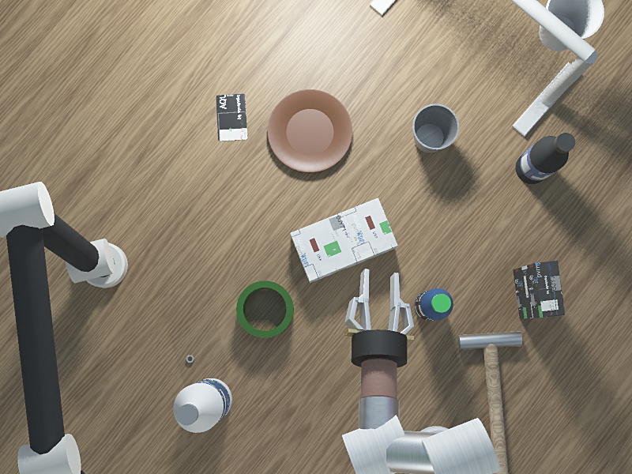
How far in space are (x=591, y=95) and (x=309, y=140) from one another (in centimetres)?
52.8

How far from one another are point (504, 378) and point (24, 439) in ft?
2.829

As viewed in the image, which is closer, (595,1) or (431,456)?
(431,456)

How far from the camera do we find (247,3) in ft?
5.592

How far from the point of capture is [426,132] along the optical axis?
1674 millimetres

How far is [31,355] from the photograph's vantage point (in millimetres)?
1213

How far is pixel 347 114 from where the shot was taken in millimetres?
1665

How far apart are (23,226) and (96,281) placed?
431mm

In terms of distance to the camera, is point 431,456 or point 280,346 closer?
point 431,456

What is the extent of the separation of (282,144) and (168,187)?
22.3 centimetres

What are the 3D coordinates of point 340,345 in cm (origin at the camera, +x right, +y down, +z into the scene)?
(4.3, 19.5, 163.9)

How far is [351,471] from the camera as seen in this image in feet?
5.301

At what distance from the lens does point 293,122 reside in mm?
1677

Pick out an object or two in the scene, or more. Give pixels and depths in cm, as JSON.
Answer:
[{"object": "hammer", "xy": [494, 382], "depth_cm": 160.6}, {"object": "bottle", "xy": [202, 404], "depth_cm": 139.7}]

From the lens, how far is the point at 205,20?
5.581 ft

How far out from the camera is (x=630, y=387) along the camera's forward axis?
1630 millimetres

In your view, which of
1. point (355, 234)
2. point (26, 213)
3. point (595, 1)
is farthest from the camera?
point (355, 234)

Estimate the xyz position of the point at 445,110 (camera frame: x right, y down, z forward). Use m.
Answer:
(0.228, -0.222, 1.597)
